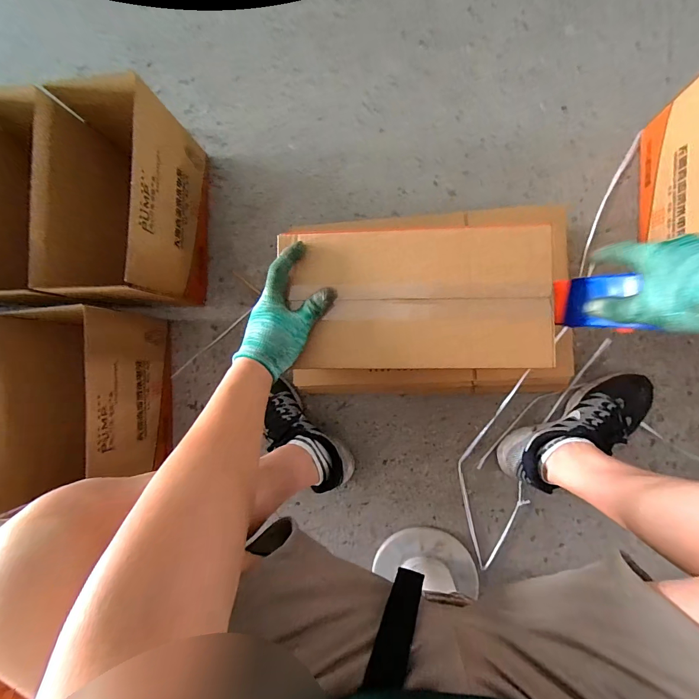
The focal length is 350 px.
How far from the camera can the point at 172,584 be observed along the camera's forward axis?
0.231 meters

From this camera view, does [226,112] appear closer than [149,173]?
No

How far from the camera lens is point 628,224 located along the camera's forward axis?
2.159 ft

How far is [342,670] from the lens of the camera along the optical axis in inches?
11.94

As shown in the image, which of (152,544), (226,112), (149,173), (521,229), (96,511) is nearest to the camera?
(152,544)

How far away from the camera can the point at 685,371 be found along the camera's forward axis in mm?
649

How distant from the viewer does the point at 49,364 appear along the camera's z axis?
73.2 centimetres

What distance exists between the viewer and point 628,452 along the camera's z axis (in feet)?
2.119

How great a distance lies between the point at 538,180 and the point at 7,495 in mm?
1124

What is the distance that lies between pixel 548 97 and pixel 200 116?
2.381 ft

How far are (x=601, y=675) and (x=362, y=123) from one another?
88.2 centimetres

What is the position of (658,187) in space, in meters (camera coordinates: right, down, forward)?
(0.533, -0.279, 0.608)

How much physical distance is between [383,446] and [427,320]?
1.184 feet

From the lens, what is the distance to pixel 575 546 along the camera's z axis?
65.6 cm

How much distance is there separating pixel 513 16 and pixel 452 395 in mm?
753

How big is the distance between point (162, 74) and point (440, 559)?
1.202 meters

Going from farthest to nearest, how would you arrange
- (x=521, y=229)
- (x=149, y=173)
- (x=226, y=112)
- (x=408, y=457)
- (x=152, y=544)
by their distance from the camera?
1. (x=226, y=112)
2. (x=408, y=457)
3. (x=149, y=173)
4. (x=521, y=229)
5. (x=152, y=544)

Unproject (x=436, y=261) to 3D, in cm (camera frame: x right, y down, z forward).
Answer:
(10.5, -10.7, 42.8)

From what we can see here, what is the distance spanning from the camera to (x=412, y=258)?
43.0cm

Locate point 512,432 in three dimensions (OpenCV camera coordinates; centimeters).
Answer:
(31.2, 15.9, 67.5)

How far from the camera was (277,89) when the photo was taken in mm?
758

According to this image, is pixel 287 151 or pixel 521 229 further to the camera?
pixel 287 151
